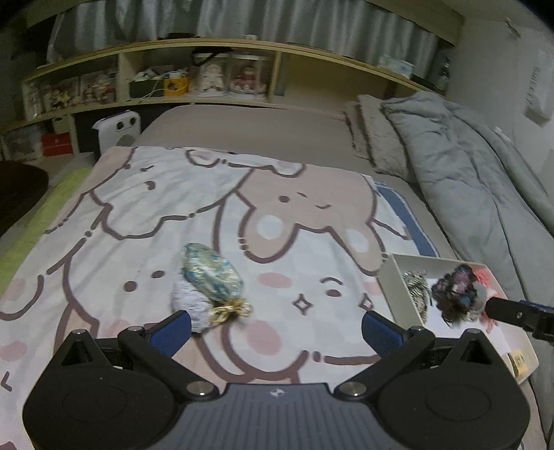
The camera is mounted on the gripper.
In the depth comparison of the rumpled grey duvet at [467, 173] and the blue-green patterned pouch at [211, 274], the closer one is the blue-green patterned pouch.
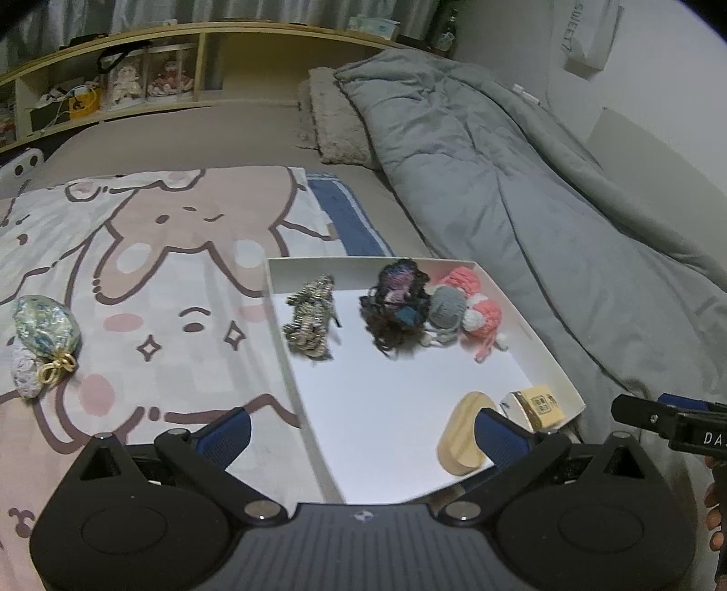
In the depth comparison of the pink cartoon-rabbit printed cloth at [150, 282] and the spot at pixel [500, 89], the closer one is the pink cartoon-rabbit printed cloth at [150, 282].
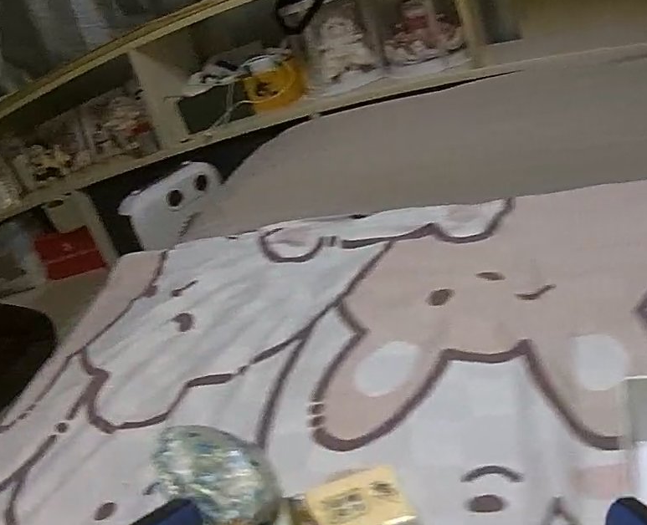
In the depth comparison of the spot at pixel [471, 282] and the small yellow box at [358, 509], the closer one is the small yellow box at [358, 509].
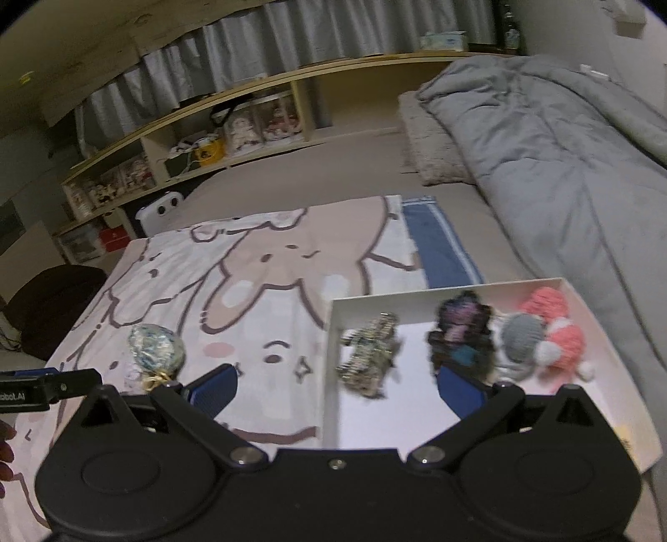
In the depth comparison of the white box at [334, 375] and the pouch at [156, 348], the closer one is the white box.
